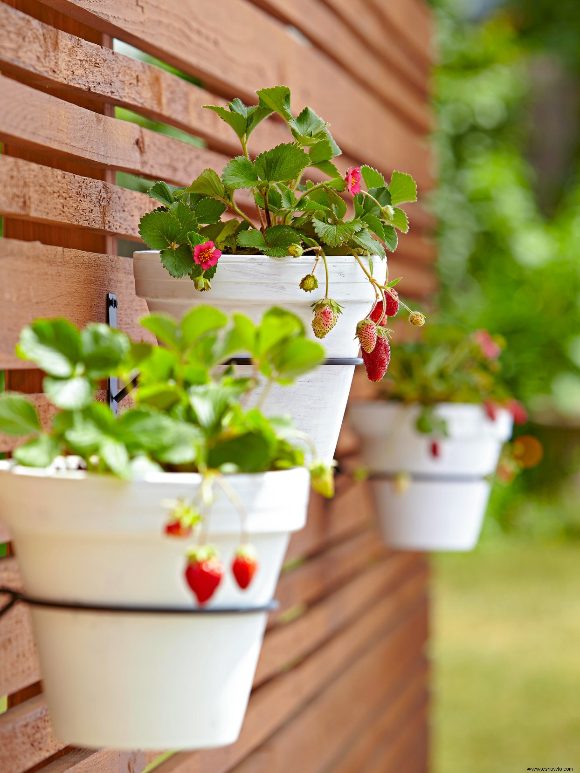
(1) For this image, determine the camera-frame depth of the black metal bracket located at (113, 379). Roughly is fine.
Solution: 91 cm
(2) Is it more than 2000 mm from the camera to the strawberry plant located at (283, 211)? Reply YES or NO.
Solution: NO
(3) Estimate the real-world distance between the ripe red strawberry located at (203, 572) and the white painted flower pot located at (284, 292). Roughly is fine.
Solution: 25 cm
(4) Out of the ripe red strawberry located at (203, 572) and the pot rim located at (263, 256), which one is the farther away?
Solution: the pot rim
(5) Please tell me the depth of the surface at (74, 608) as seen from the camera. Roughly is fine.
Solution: 70 cm
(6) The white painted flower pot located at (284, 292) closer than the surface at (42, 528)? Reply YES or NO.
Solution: NO
